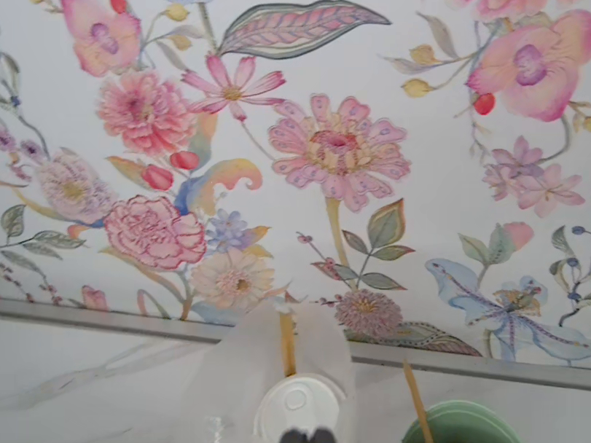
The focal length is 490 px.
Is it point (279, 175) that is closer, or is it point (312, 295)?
point (279, 175)

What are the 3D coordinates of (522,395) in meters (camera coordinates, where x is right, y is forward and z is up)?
(0.273, 0.598, -0.192)

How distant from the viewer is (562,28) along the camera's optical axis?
37.1cm

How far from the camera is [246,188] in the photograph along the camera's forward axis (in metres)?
0.584

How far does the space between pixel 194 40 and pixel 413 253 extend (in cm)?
33.5

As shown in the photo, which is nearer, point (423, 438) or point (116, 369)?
point (423, 438)

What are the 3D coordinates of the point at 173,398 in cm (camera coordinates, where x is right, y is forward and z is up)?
(-16.4, 68.3, -22.0)

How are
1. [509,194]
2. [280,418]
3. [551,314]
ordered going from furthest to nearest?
[551,314], [509,194], [280,418]

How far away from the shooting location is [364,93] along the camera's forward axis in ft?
1.503

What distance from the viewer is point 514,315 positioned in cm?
61.5

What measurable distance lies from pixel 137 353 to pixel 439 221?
0.479 meters

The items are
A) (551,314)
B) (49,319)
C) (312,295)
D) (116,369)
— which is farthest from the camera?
(49,319)

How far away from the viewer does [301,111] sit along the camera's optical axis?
1.609ft

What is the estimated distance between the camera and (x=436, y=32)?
40.0 cm

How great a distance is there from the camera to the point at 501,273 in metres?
0.574

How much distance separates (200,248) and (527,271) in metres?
0.413

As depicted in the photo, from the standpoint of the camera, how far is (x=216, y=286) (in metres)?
0.722

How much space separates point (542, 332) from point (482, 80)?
349mm

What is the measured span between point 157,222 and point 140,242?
0.056 m

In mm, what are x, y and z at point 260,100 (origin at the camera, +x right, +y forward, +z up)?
(-36, 494, 118)

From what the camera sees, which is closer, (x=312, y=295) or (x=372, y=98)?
(x=372, y=98)

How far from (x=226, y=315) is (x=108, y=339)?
186mm

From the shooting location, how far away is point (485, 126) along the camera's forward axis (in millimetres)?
448
